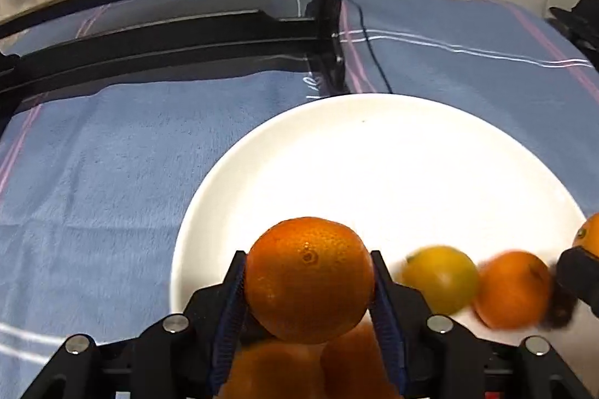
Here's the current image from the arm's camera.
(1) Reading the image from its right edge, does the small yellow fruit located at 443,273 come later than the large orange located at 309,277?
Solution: No
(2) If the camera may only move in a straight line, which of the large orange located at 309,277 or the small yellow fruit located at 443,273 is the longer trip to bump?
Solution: The small yellow fruit
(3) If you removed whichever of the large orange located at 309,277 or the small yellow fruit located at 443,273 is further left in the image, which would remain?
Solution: The small yellow fruit
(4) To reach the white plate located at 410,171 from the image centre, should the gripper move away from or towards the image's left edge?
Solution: Away from
